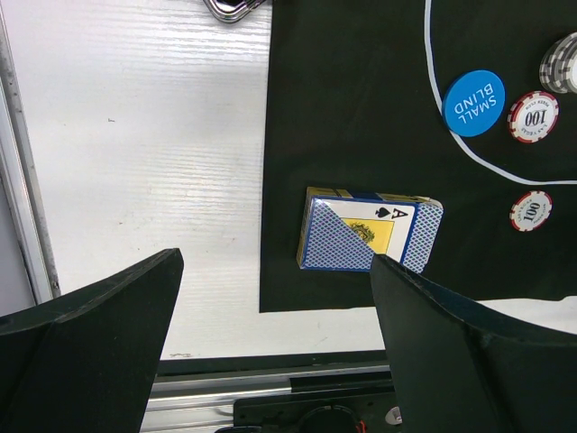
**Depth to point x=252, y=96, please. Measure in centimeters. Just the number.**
25.5

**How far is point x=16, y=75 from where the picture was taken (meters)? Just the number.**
0.229

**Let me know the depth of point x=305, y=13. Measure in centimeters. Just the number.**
23.8

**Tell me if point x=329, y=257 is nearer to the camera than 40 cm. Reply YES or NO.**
YES.

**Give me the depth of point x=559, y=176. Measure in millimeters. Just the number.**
316

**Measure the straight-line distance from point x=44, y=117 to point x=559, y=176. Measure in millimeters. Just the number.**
420

